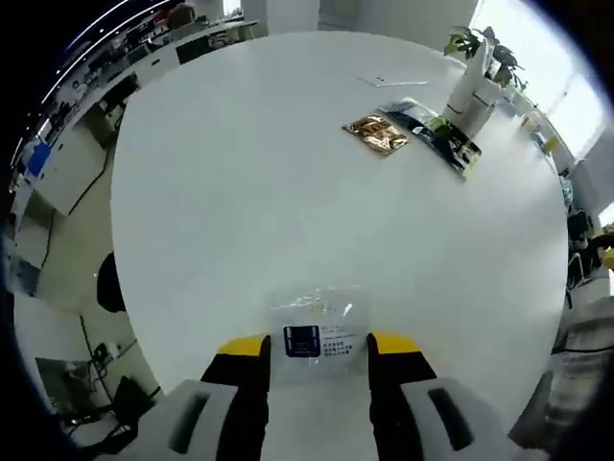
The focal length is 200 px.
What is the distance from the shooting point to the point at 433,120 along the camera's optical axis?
22.9 centimetres

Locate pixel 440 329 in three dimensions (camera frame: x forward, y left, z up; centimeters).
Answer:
(13.3, -10.3, -7.1)

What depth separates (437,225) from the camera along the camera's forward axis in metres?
0.167

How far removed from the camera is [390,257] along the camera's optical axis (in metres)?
0.152

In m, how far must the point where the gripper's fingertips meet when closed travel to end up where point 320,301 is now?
0.015

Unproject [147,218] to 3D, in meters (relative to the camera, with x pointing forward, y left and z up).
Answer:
(0.151, 0.171, 0.025)

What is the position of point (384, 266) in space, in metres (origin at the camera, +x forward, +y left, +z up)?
(0.150, -0.053, -0.018)

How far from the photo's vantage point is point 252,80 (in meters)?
0.250

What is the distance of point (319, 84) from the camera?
0.246 meters

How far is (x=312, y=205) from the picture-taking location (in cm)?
16.4

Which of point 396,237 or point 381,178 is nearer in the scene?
point 396,237

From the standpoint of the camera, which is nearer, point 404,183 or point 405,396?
point 405,396

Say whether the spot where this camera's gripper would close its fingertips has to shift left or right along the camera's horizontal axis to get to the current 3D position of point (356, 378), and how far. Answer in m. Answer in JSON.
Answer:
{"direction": "right", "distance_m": 0.031}

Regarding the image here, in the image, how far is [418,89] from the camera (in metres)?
0.282

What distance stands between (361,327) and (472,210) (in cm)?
18.4

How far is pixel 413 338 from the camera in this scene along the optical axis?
0.131 meters

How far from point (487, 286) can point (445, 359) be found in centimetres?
8.9

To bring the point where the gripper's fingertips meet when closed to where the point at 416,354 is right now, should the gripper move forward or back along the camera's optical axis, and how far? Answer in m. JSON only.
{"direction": "back", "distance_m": 0.049}

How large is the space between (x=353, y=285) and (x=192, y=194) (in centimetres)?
16.5

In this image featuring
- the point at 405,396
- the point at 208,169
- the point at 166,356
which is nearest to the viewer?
the point at 405,396

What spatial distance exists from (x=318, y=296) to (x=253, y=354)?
0.207ft

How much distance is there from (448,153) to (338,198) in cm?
17.7

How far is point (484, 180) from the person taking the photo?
0.201 m

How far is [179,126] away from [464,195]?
383mm

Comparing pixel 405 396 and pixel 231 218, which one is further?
pixel 231 218

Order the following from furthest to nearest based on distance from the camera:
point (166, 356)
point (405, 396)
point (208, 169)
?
point (208, 169) > point (166, 356) > point (405, 396)

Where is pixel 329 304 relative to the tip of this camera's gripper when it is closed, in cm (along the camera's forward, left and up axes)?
(0.5, -1.2, 1.0)
